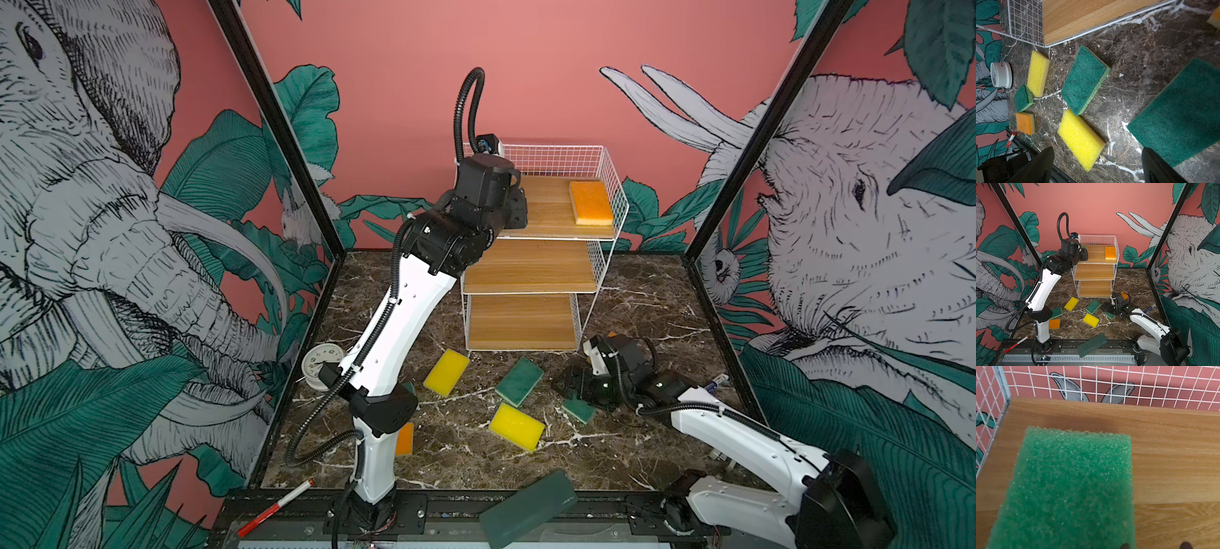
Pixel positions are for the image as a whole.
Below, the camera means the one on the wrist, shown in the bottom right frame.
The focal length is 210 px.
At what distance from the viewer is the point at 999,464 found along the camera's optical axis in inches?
6.42

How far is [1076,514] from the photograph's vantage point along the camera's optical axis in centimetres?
12.2

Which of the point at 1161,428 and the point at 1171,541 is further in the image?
the point at 1161,428

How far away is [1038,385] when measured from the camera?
456mm

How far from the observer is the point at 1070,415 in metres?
0.190

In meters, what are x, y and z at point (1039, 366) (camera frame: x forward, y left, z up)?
(0.424, 0.104, 0.159)

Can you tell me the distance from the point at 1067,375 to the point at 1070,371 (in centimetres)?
1.1

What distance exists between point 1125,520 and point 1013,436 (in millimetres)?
105

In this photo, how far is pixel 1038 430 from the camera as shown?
0.152 m

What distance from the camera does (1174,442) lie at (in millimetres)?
176

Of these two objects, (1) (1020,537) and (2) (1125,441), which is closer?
(1) (1020,537)

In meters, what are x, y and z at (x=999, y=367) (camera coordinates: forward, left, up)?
(0.184, 0.073, 0.066)

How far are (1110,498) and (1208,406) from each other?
461 mm

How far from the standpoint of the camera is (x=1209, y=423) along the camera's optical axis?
0.625ft

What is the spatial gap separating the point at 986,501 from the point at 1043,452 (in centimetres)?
4.1

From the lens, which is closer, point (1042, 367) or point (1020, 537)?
point (1020, 537)

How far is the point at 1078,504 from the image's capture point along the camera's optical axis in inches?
4.91
